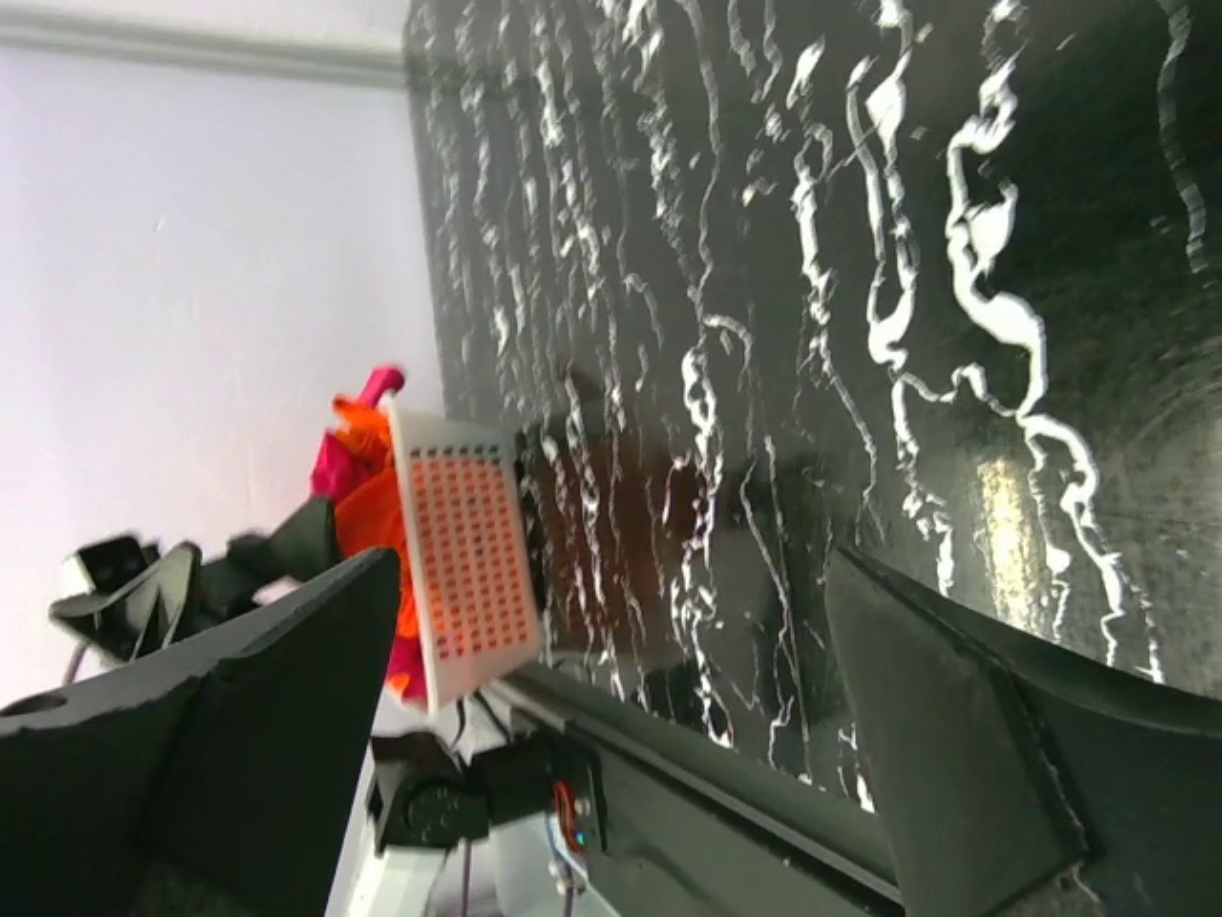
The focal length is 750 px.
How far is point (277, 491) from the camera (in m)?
0.828
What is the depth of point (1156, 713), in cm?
6.8
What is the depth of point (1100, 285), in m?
0.192
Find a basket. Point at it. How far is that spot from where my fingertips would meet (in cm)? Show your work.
Where the fingertips would meet: pixel (609, 564), depth ≈ 14.9 cm
Basket: pixel (478, 606), depth ≈ 58.5 cm
Ahead = object depth − fingertip depth = 58.5 − 14.9 = 43.6 cm
Right of the fingertips ≈ -10.8 cm
Down from the fingertips ≈ 9.0 cm
Total distance = √(ahead² + right² + down²) = √(43.6² + (-10.8)² + 9.0²) = 45.8 cm
